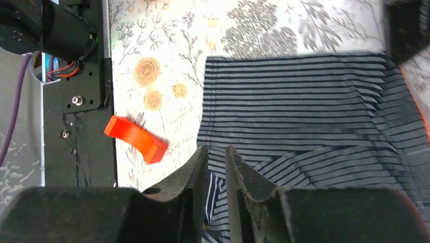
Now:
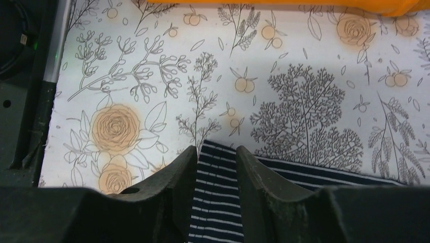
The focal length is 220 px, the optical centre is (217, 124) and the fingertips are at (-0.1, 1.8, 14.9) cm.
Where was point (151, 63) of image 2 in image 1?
[158, 28]
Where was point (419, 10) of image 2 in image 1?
out of view
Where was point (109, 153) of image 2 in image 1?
[146, 85]
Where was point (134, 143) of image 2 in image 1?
[158, 75]
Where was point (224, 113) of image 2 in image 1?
[205, 42]
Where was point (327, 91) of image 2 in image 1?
[265, 8]
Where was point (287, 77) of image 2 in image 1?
[238, 9]
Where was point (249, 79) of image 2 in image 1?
[215, 18]
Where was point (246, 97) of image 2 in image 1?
[216, 29]
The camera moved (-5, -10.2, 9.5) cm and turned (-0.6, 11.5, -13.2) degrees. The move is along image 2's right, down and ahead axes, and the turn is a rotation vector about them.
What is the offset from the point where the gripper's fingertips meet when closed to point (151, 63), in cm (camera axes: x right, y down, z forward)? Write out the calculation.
Match in image 1: (158, 28)
Lens distortion: small
Corrected for the turn = (158, 28) rotated by (0.6, -11.5, 13.2) degrees = (134, 2)
Shift in y = 2 − 63 = -61 px
Pixels from centre = 2 − 124 = -122 px
Depth = (focal length × move down − pixels from centre × move ahead) / shift = (220 × (-10.2) − (-122) × 9.5) / (-61) = (-2244 − (-1159)) / (-61) = -1085 / (-61) = 17.8 cm
Right of the camera = (x − centre x) × depth / focal length = (151 − 217) × 17.8 / 220 = -5.3 cm
Down from the camera = (y − centre y) × depth / focal length = (63 − 124) × 17.8 / 220 = -4.9 cm
From the fingertips = (right, down, depth) − fingertips = (-5.3, -4.9, 17.8) − (-0.1, 1.8, 14.9) = (-5.2, -6.7, 2.9) cm
Is that point where the fingertips would close? no
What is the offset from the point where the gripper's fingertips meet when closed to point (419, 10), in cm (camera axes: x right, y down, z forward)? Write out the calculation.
Match in image 1: out of view, so can't triangulate
Depth ≈ 16.9 cm
Right of the camera ≈ 15.7 cm
Down from the camera ≈ -8.8 cm
From the fingertips = (right, down, depth) − fingertips = (15.7, -8.8, 16.9) − (-0.1, 1.8, 14.9) = (15.8, -10.6, 2.0) cm
Is that point where the fingertips would close? no
